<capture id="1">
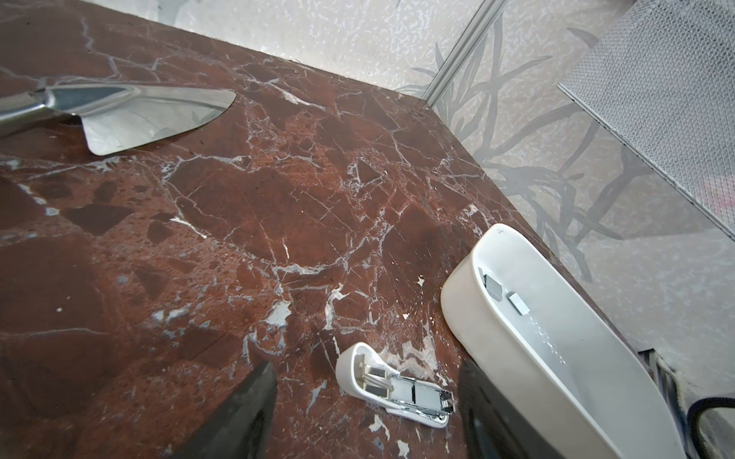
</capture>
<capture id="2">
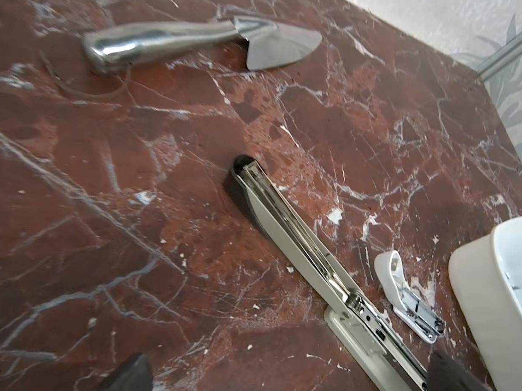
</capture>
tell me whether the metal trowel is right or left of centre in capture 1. left
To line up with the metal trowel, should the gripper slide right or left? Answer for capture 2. left
